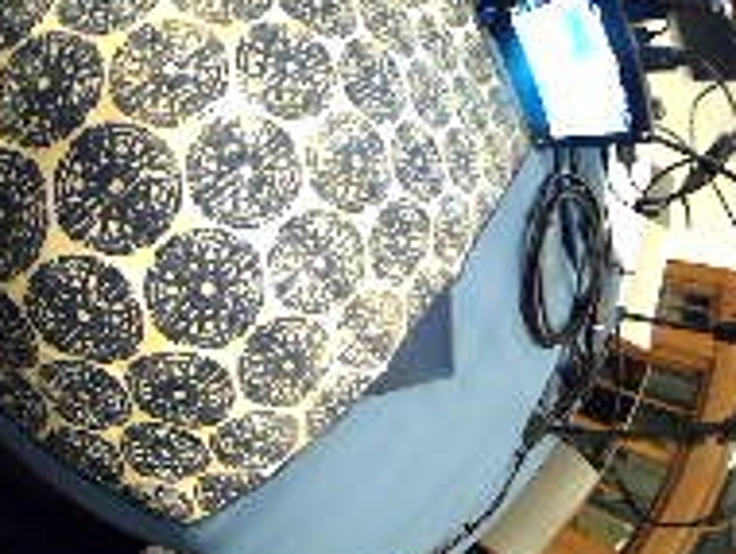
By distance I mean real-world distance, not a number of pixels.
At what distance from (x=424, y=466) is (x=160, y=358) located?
0.674 ft

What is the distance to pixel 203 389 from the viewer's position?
99mm

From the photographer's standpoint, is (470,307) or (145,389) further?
(470,307)

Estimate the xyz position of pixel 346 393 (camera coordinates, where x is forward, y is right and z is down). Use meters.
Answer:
(0.140, -0.009, 0.056)

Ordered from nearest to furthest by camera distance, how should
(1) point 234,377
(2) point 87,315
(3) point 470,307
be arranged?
(2) point 87,315 → (1) point 234,377 → (3) point 470,307

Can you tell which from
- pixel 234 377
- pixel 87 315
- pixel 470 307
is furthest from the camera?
pixel 470 307

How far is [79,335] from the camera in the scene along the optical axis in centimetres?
7.0

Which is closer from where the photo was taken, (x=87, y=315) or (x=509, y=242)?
(x=87, y=315)

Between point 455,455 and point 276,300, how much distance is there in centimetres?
21.8

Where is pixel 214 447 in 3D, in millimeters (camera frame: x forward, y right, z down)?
(107, -62, 74)

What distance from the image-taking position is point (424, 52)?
5.49 inches

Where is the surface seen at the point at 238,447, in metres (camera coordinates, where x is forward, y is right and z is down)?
(0.113, -0.054, 0.075)

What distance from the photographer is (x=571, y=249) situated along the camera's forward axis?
0.280 meters

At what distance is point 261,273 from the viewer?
10.4 cm

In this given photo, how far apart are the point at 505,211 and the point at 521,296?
0.076 m

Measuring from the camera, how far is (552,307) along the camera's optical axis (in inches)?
10.80

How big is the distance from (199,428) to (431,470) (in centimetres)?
19.2

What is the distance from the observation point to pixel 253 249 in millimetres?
101

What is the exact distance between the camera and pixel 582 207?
272 mm

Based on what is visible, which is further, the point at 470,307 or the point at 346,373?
the point at 470,307

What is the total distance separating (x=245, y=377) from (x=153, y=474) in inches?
2.51

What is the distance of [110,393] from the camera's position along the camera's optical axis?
80mm

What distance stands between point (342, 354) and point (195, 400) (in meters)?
0.065
